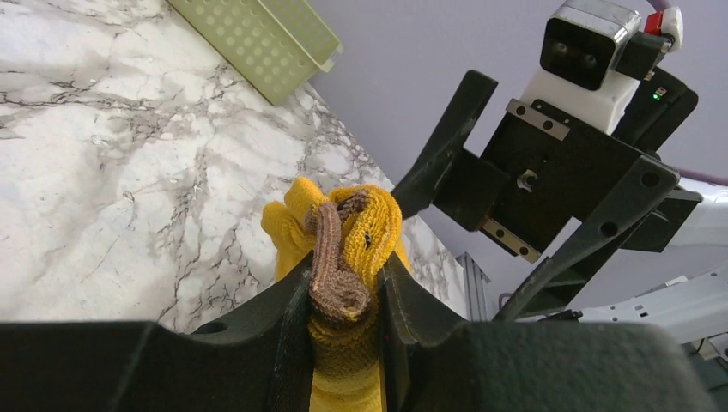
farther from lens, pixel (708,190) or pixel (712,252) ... Pixel (712,252)
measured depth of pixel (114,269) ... 211 mm
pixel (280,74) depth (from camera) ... 458 mm
